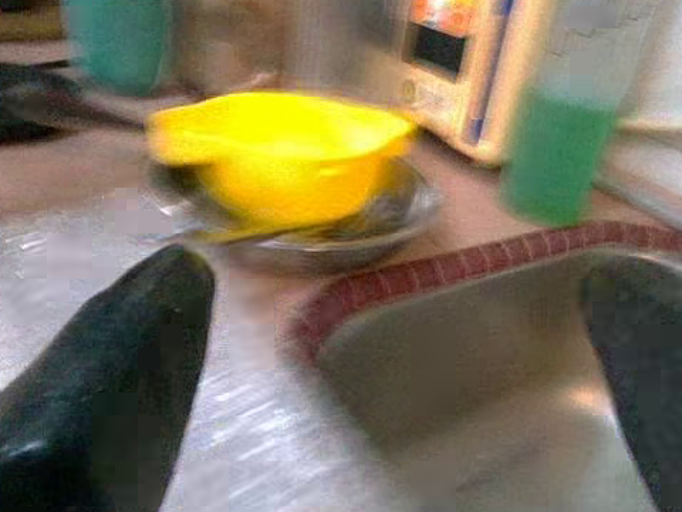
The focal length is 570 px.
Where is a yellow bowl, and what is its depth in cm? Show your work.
Location: (282, 157)
Endpoints: (158, 159), (387, 159)
Apparent size = 387 - 158 = 229 px
Physical size: about 11.9 cm
Depth = focal length * physical size / apparent size = 570 * 11.9 / 229 = 29.6 cm
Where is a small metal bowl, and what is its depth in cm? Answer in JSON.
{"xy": [300, 252], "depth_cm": 27.2}
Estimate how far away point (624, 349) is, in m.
0.087
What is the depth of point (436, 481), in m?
0.373
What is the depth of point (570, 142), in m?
0.355
